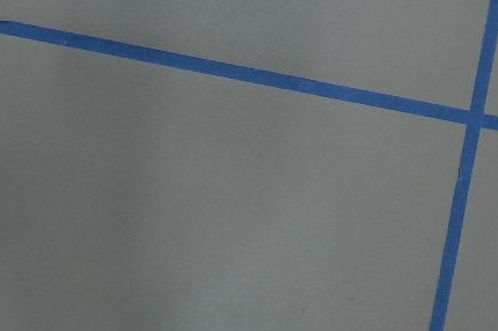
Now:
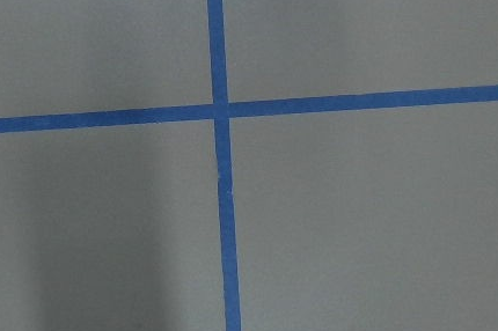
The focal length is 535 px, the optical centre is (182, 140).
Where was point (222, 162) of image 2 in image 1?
[463, 166]
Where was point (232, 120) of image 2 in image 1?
[481, 130]
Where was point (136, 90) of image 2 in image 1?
[400, 79]
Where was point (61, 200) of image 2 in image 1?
[304, 164]
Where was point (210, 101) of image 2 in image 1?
[467, 107]
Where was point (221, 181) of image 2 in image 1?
[458, 183]
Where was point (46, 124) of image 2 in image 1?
[308, 88]
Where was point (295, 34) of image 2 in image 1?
out of view
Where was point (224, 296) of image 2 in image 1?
[434, 290]
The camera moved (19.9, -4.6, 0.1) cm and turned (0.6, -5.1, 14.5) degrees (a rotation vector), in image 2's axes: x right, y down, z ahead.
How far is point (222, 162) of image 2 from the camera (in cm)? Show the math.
Same point in image 1: (463, 166)
Lens distortion: small
With the camera's turn undone = (463, 166) rotated by (-0.6, 5.1, -14.5) degrees = (525, 92)
Shift in x = 525 - 222 = 303 px
Pixels from centre = 525 - 182 = 343 px
Depth = (focal length * move right - pixels from centre * move ahead) / shift = (535 * 19.9 - 343 * 0.1) / 303 = (10646.5 - 34.3) / 303 = 10612.2 / 303 = 35.0 cm
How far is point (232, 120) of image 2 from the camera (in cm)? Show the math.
Same point in image 1: (481, 130)
Lens distortion: small
With the camera's turn undone = (481, 130) rotated by (-0.6, 5.1, -14.5) degrees = (534, 50)
Shift in x = 534 - 232 = 302 px
Pixels from centre = 534 - 182 = 352 px
Depth = (focal length * move right - pixels from centre * move ahead) / shift = (535 * 19.9 - 352 * 0.1) / 302 = (10646.5 - 35.2) / 302 = 10611.3 / 302 = 35.1 cm
